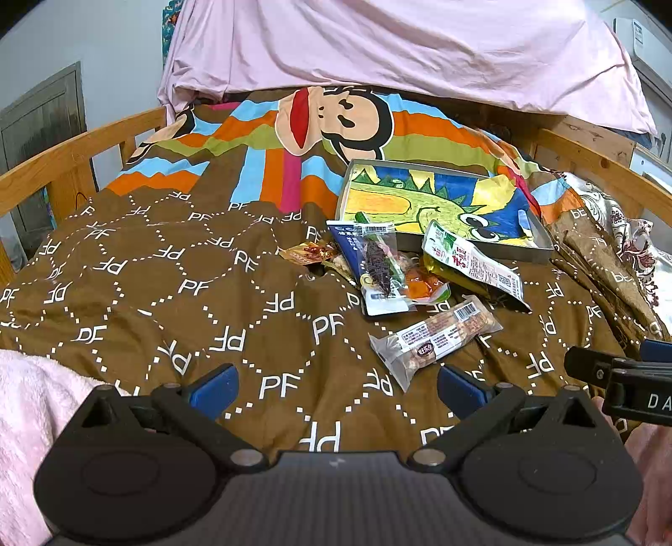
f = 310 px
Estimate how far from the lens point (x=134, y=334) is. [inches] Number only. 8.2
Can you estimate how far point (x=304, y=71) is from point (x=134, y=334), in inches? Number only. 31.8
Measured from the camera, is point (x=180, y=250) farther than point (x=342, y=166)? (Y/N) N
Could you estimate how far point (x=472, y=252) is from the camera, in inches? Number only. 15.0
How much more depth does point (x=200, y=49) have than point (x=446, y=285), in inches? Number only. 12.4
